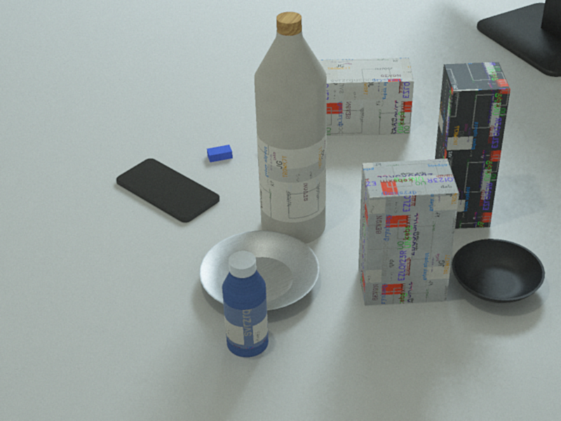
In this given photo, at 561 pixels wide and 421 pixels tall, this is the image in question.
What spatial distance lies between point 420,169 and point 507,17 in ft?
2.421

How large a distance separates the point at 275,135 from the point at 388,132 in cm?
34.8

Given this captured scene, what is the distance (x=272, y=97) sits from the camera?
3.681 feet

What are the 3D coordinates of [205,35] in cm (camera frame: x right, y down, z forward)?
(-13.7, -31.7, 172.1)

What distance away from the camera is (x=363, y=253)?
3.766 ft

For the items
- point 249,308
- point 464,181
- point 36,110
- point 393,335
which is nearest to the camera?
point 249,308

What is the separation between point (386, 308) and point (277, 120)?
26.5 centimetres

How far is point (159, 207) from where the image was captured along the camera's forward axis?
1322 millimetres

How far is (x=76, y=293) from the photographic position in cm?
119.7

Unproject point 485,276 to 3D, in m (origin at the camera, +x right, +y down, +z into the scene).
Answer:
(0.259, 0.084, 1.197)

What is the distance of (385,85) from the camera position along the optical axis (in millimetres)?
1403

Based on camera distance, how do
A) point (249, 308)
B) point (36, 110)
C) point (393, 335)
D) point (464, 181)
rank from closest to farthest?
point (249, 308)
point (393, 335)
point (464, 181)
point (36, 110)

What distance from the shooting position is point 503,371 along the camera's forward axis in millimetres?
1079

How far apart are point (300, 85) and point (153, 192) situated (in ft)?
1.083

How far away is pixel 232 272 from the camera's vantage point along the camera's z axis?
104.1cm

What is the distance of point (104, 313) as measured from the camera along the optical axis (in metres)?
1.168

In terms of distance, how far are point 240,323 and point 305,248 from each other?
18.7 cm

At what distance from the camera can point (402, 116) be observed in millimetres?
1438

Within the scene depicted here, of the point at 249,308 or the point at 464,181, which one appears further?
the point at 464,181

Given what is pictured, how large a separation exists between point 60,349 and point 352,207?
444 millimetres

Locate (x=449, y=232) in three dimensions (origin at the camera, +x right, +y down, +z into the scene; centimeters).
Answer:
(19.6, 2.6, 110.0)

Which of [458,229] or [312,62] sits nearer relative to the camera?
[312,62]

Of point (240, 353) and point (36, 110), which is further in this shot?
point (36, 110)
